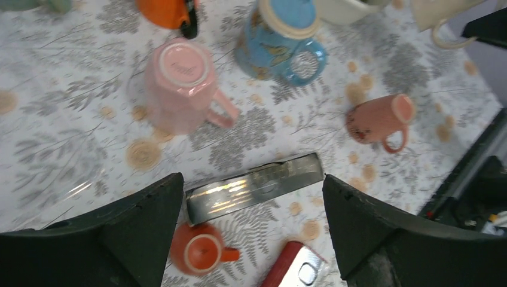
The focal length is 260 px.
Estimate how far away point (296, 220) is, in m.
0.372
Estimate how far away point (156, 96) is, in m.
0.256
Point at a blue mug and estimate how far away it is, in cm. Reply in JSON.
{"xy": [280, 28], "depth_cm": 29.7}
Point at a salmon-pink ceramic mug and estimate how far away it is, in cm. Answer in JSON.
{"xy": [198, 252], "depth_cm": 26.9}
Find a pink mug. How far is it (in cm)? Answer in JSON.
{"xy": [381, 116], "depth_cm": 38.1}
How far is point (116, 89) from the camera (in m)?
0.328
